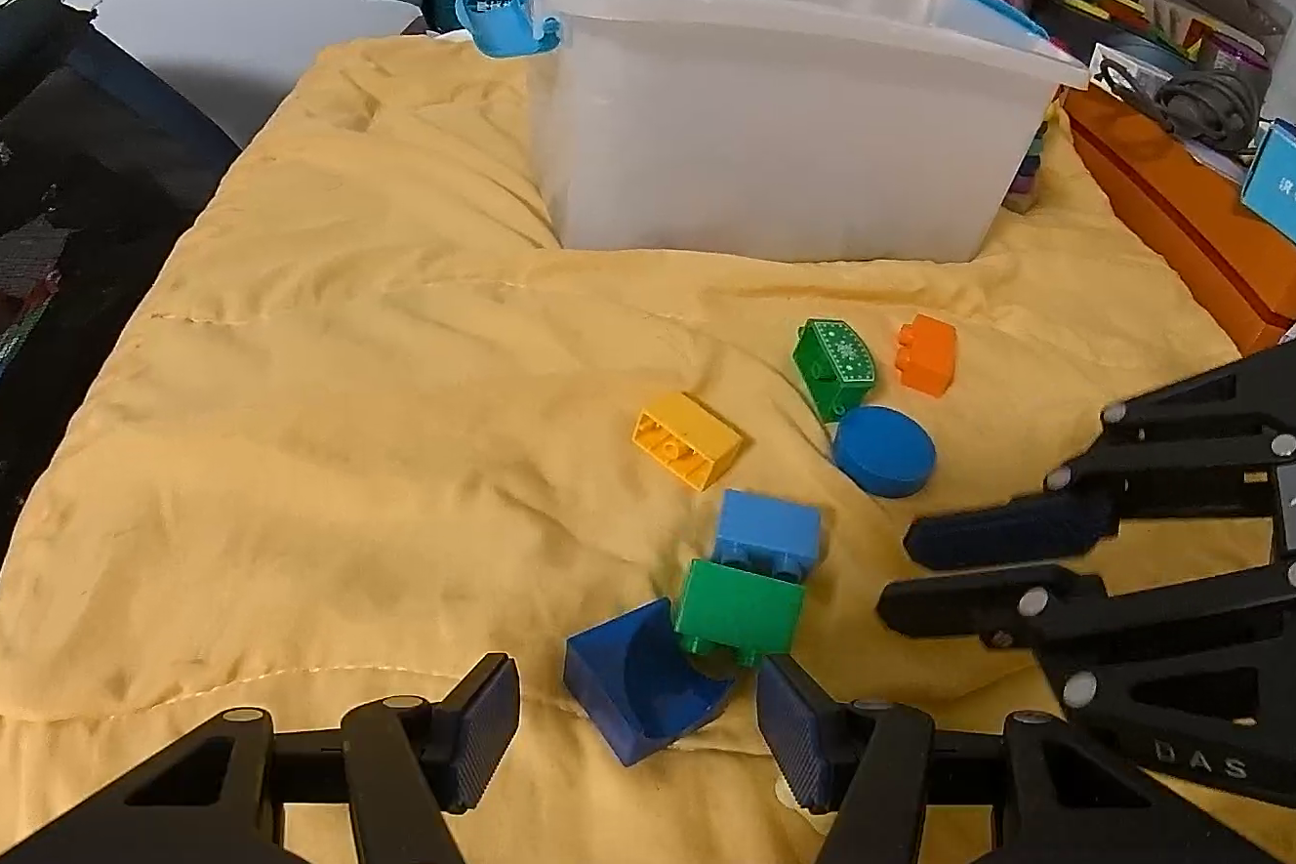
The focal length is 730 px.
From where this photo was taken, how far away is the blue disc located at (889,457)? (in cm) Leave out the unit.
24.4
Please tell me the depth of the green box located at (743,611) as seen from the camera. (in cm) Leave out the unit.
17.7
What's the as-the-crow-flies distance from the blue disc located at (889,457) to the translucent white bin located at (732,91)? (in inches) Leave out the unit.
5.9
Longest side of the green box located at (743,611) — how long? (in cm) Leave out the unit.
3.0
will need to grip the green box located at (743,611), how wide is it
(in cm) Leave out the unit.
1.9
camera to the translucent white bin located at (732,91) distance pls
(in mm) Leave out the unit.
244
